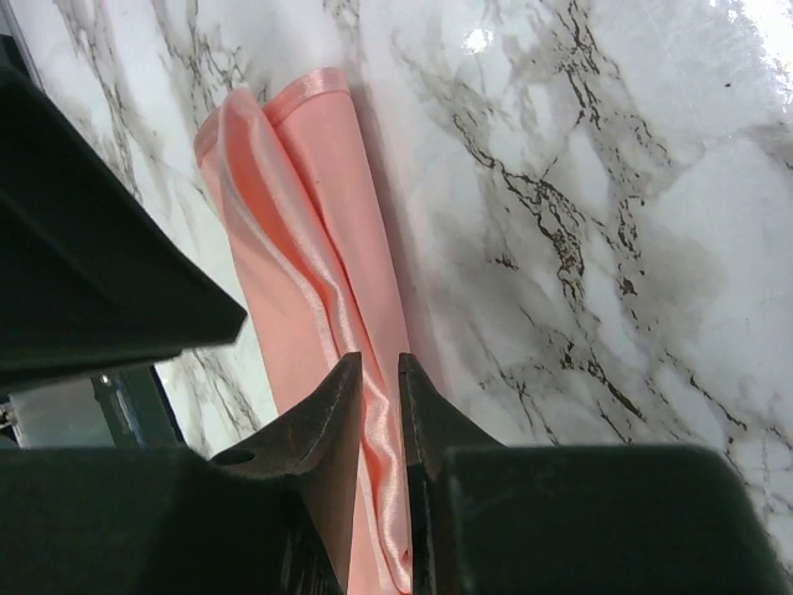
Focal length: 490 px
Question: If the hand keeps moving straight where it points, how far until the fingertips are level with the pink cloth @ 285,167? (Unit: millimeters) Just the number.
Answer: 65

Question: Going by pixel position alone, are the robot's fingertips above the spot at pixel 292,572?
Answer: yes

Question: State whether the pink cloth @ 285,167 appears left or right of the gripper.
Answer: left

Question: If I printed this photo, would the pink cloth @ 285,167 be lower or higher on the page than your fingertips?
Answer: higher

